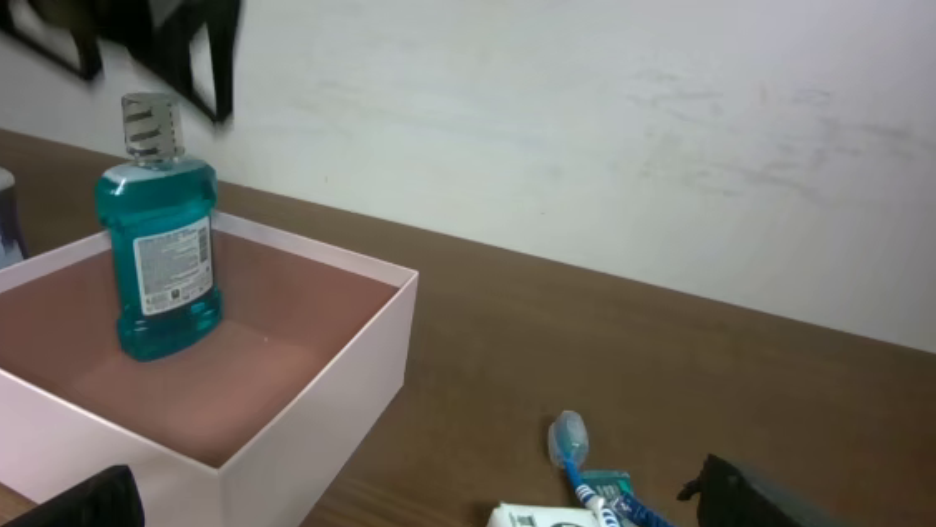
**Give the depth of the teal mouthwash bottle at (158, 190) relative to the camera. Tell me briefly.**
12.8 inches from the camera.

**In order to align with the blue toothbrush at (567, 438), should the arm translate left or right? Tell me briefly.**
Right, no doubt.

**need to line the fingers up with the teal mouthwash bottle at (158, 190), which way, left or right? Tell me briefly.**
I'm going with left.

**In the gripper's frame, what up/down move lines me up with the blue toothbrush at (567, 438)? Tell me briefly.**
Move the gripper 5.7 inches down.

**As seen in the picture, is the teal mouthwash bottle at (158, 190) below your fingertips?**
No.

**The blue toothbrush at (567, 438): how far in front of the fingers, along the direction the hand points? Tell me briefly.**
7.6 inches along the approach axis.

